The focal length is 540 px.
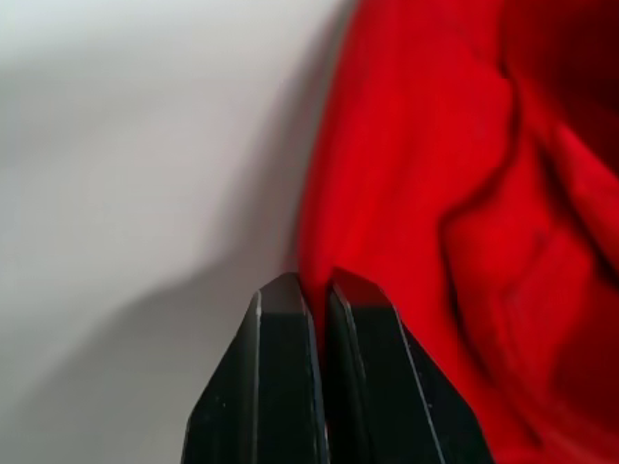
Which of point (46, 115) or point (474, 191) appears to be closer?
point (46, 115)

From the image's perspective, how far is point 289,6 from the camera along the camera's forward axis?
14.3 cm

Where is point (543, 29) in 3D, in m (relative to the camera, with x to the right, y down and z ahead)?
(0.074, -0.064, 0.174)

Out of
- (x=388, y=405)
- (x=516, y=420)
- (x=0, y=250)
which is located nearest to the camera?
(x=388, y=405)

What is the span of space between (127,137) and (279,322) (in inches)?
2.21

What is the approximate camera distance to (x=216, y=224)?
110 millimetres

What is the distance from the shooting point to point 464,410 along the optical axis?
2.55 inches

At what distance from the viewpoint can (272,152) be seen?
0.399 feet

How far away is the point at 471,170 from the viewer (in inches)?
5.93

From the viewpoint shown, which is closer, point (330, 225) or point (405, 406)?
point (405, 406)

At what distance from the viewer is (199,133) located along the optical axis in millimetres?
114

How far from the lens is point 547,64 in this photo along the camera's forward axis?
0.173 m

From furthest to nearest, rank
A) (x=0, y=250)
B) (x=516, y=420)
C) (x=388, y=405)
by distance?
1. (x=516, y=420)
2. (x=0, y=250)
3. (x=388, y=405)

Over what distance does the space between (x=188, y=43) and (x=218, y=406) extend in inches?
3.44

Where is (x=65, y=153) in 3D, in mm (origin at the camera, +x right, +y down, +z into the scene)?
(-45, -14, 98)

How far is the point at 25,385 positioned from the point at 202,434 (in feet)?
0.135

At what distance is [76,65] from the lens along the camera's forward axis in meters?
0.104

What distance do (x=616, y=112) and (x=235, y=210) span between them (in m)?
0.120

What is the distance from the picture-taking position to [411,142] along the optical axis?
0.461ft

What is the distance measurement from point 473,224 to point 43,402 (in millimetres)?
104

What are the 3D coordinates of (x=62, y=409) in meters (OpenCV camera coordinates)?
(-0.040, 0.029, 0.086)
